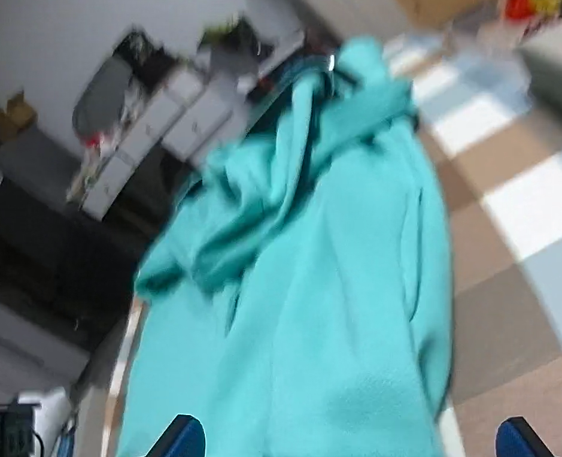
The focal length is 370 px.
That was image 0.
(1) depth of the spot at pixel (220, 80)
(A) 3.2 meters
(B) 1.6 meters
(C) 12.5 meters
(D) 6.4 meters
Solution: B
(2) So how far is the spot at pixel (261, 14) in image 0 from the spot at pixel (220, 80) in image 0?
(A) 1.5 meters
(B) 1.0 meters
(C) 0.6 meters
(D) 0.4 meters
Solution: D
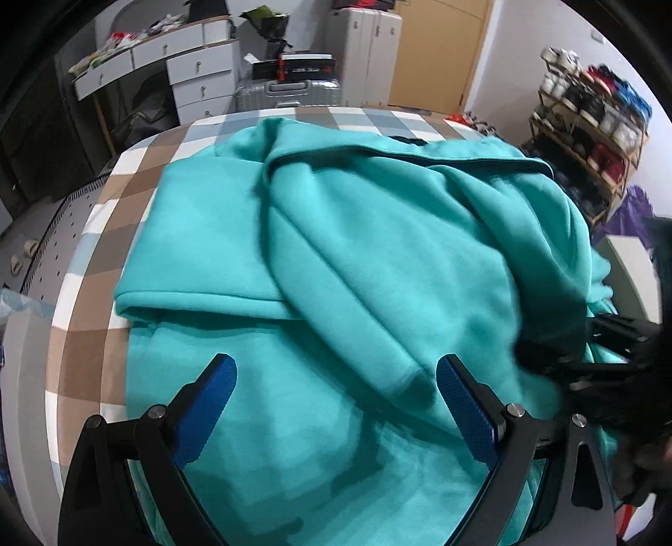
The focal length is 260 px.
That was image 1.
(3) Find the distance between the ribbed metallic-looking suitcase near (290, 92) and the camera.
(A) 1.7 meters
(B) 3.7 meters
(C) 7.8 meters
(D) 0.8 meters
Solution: D
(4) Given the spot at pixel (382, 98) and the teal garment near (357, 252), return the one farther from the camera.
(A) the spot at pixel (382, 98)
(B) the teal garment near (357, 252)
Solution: A
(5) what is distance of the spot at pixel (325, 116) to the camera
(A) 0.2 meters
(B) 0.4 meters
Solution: B
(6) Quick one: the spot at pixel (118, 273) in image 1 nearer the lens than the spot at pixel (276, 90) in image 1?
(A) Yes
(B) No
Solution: A
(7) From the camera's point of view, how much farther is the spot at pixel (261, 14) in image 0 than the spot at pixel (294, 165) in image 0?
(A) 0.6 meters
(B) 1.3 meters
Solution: B
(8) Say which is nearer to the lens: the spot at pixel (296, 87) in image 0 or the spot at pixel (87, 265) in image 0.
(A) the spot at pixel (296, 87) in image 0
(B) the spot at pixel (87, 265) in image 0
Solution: A
